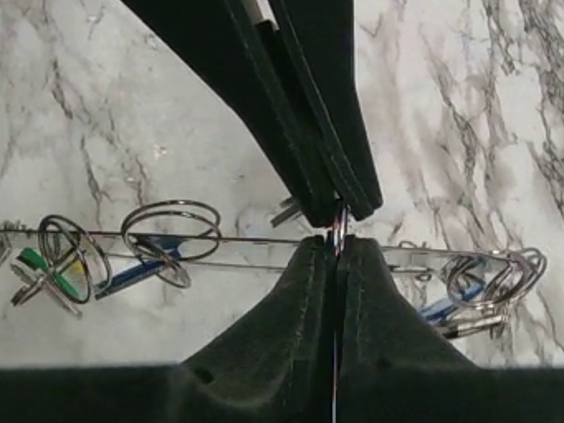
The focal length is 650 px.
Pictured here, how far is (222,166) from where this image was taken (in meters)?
0.353

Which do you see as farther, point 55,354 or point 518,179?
point 518,179

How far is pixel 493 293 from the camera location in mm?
396

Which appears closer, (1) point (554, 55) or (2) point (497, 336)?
(2) point (497, 336)

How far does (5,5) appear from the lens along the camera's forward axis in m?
0.330

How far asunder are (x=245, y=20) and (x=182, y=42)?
11 millimetres

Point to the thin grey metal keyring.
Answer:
(238, 245)

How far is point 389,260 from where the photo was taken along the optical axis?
375 mm

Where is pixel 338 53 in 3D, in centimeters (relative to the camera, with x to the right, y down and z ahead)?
(1.0, -2.8, 11.3)

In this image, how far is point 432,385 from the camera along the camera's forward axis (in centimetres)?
3.2

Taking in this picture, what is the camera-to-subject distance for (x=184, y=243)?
340 millimetres

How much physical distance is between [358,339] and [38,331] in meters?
0.260

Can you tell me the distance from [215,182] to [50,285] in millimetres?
92

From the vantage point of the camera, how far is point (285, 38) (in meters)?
0.110

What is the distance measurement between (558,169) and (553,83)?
6.4cm

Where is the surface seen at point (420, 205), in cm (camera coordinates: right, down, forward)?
(8.4, -0.3, 38.8)

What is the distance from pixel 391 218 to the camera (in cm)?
38.0

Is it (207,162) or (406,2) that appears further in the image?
(406,2)
